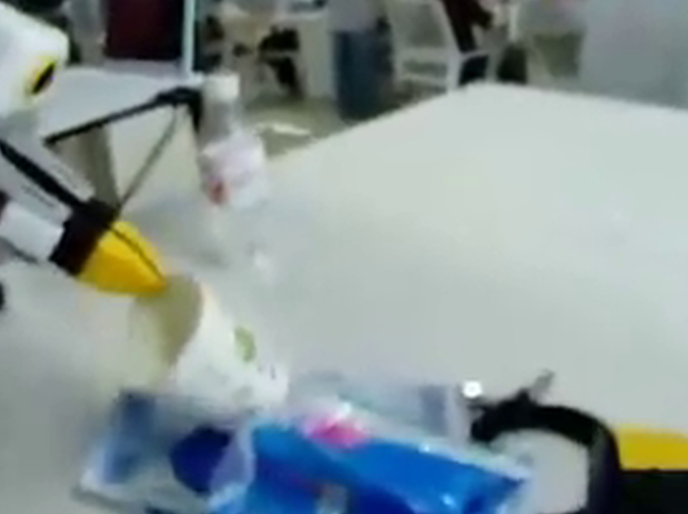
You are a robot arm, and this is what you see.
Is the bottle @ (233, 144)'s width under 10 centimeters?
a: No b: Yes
b
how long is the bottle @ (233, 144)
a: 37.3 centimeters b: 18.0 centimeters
b
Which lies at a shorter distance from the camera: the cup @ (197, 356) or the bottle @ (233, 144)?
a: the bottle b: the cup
b
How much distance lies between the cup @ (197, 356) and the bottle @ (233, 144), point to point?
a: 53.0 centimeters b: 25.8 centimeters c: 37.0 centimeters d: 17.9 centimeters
b
